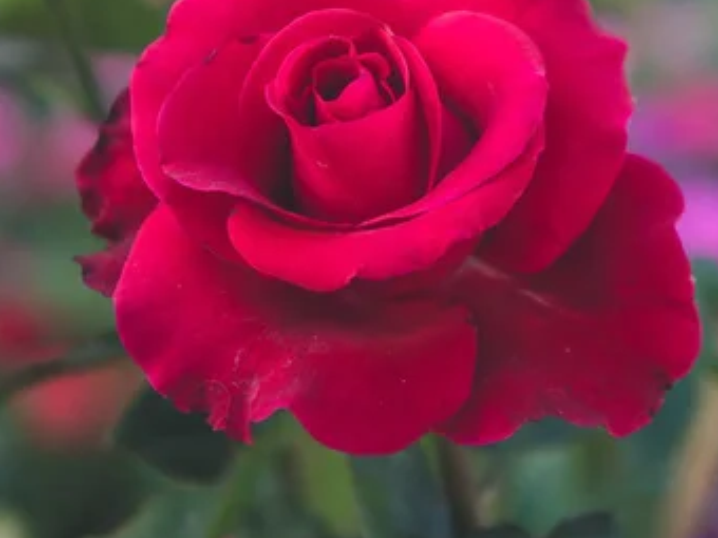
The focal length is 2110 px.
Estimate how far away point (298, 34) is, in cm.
35.4
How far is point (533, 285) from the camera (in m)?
0.36
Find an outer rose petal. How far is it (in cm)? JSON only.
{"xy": [288, 347], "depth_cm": 33.5}
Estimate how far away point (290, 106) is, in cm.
35.0
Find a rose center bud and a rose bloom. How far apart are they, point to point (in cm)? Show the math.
Rose center bud: at (351, 125), depth ≈ 34.3 cm
Rose bloom: at (387, 195), depth ≈ 34.8 cm
Difference in the image plane ≈ 1.3 cm
Depth difference = 34.8 - 34.3 = 0.5 cm
Straight-line distance = sqrt(difference in the image plane^2 + depth difference^2) = sqrt(1.3^2 + 0.5^2) = 1.4 cm
